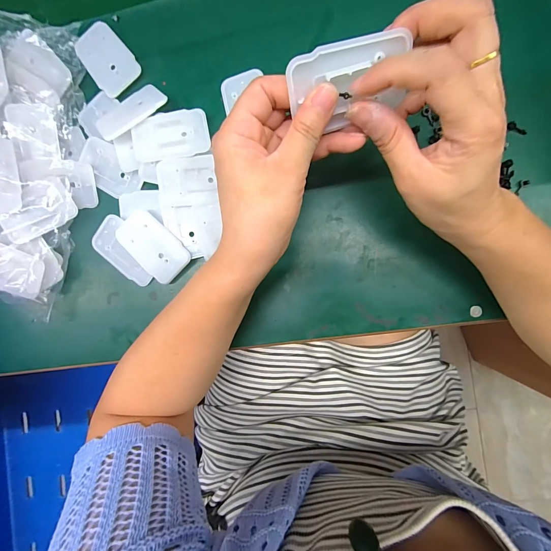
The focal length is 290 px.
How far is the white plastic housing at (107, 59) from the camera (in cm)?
29.0
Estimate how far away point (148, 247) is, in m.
0.275
